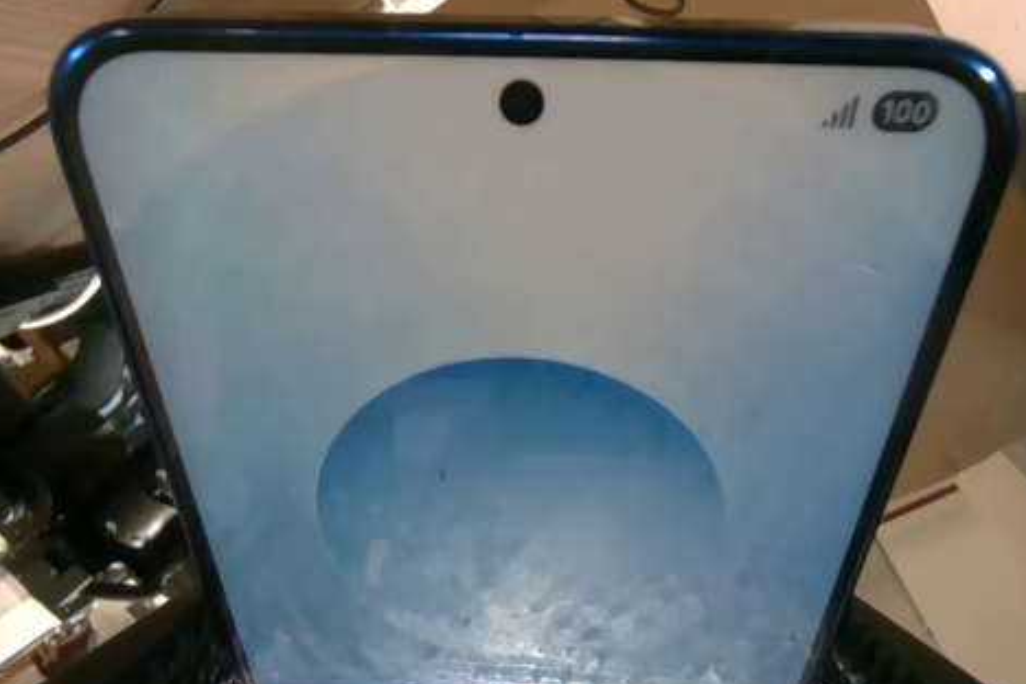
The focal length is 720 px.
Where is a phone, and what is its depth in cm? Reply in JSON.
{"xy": [536, 270], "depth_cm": 6.8}
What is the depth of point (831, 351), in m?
0.071
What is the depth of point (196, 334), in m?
0.074
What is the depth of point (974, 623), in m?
2.042
